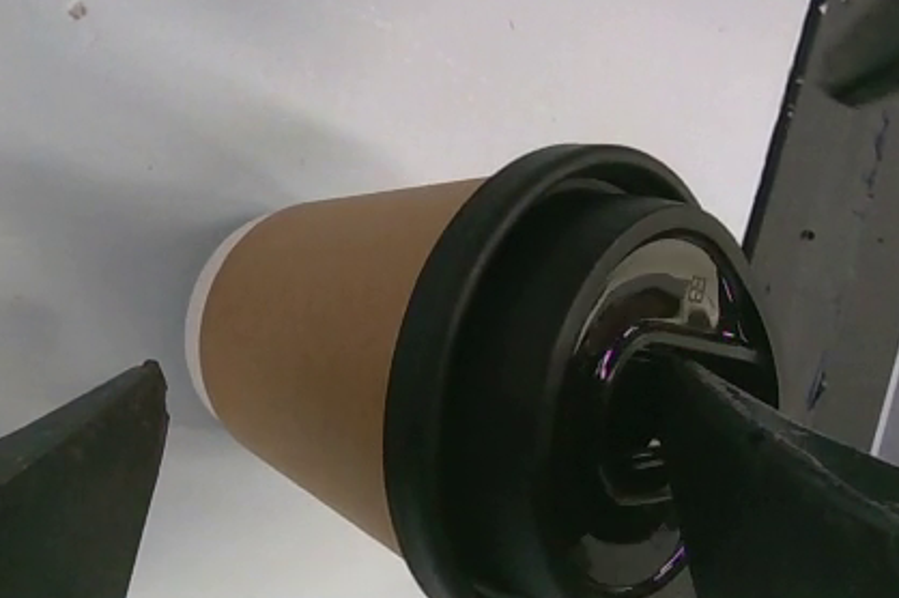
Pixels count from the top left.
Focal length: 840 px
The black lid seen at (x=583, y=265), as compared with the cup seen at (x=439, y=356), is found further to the right in the image.
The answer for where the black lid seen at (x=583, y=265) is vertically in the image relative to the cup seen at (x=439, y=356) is up.
